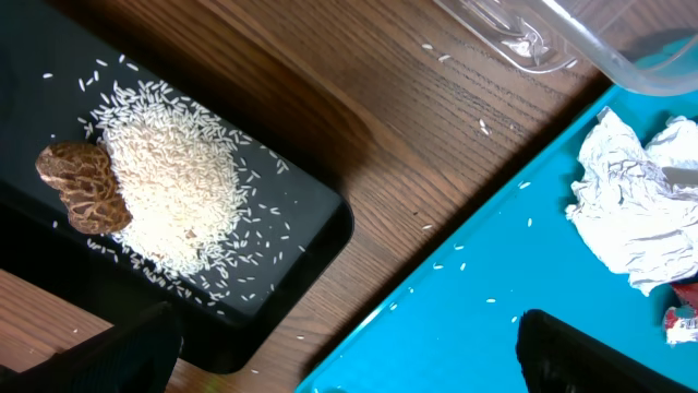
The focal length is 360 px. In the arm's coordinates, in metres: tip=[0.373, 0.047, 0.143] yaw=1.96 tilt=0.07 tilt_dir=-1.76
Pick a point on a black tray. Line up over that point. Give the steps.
Black tray: pixel (47, 45)
Spot straight below the gripper: (363, 157)
Error right in the image ≈ -0.194 m
Error up in the image ≈ 0.065 m
Image right, in the arm's axes = (cos(yaw), sin(yaw)) = (cos(1.96), sin(1.96)) = (-0.379, 0.925)
Image up, in the arm's axes = (-sin(yaw), cos(yaw)) = (-0.925, -0.379)
Move = error right * image right + error up * image up = -0.194 * (-0.379, 0.925) + 0.065 * (-0.925, -0.379) = (0.013, -0.204) m
Target = tip + move = (0.373, 0.047) + (0.013, -0.204) = (0.386, -0.157) m
Distance to move = sqrt(0.013^2 + (-0.204)^2) = 0.204 m
Lined up before moving (within 0.02 m)? 0.204 >= 0.02, so no
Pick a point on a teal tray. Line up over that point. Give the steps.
Teal tray: pixel (432, 343)
Spot straight below the gripper: (363, 157)
Error right in the image ≈ 0.062 m
Error up in the image ≈ -0.158 m
Image right, in the arm's axes = (cos(yaw), sin(yaw)) = (cos(1.96), sin(1.96)) = (-0.379, 0.925)
Image up, in the arm's axes = (-sin(yaw), cos(yaw)) = (-0.925, -0.379)
Move = error right * image right + error up * image up = 0.062 * (-0.379, 0.925) + (-0.158) * (-0.925, -0.379) = (0.123, 0.117) m
Target = tip + move = (0.373, 0.047) + (0.123, 0.117) = (0.496, 0.164) m
Distance to move = sqrt(0.123^2 + 0.117^2) = 0.170 m
Lined up before moving (within 0.02 m)? 0.170 >= 0.02, so no
